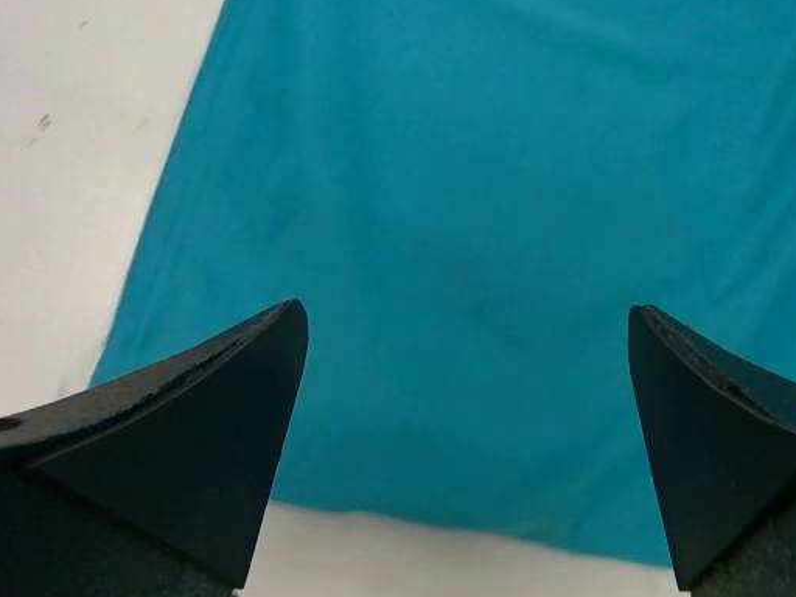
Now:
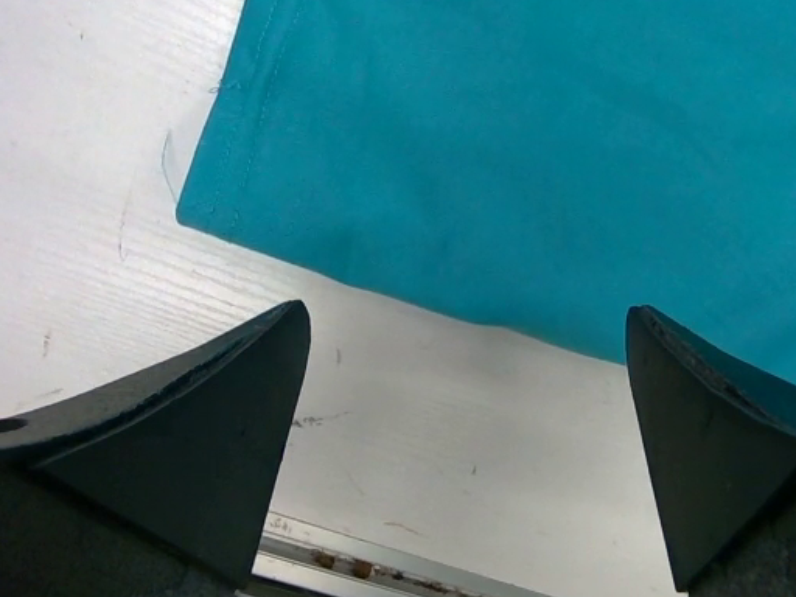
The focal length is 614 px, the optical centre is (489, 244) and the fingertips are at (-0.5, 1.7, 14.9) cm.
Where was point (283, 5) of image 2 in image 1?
[159, 273]
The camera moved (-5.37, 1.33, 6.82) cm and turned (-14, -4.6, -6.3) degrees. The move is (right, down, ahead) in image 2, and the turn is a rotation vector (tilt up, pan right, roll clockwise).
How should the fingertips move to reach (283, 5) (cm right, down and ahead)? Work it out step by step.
Match in image 1: (159, 273)
Lens distortion: small
Corrected for the turn = (159, 273) rotated by (14, 4.6, 6.3) degrees = (220, 90)
Parallax in y = 90 - 5 = 85 px
Pixels from centre = 90 - 244 = -154 px
Depth = (focal length * move down - pixels from centre * move ahead) / parallax = (614 * 1.33 - (-154) * 6.82) / 85 = (816.62 - (-1050.28)) / 85 = 1866.9 / 85 = 22.0 cm
Right of the camera ~ -7.5 cm
Down from the camera ~ -8.7 cm
Offset = (right, down, depth) - fingertips = (-7.5, -8.7, 22.0) - (-0.5, 1.7, 14.9) = (-7.0, -10.4, 7.1) cm
If I closed now, would that point be between the fingertips? no
